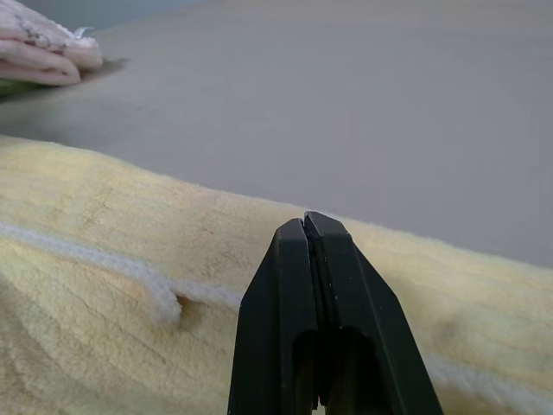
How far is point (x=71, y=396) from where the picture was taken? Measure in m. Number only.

0.113

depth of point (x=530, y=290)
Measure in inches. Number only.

4.7

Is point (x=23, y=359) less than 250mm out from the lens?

yes

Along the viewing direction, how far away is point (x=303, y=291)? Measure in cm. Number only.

6.4

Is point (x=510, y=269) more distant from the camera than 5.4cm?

yes

